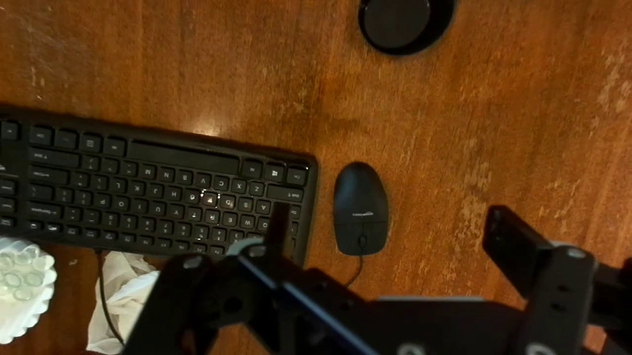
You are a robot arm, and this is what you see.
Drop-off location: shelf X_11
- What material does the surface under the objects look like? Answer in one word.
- Wood
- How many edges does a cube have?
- 12 edges
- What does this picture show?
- A black keyboard and a wired black mouse lie on a brown wooden surface, with dark gripper parts along the bottom edge and a few other items nearby.
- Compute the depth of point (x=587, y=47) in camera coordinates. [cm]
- around 38.3 centimetres
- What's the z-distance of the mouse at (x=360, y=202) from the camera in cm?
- around 39.1 centimetres
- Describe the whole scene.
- The camera looks down on a worn brown wooden surface with a black keyboard at the left and a black corded mouse near the middle. A round black object is at the top edge, and a white item with a scalloped edge and some pale crumpled material are at the lower left. Dark gripper parts reach in from the bottom and right.
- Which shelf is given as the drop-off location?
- Shelf X_11
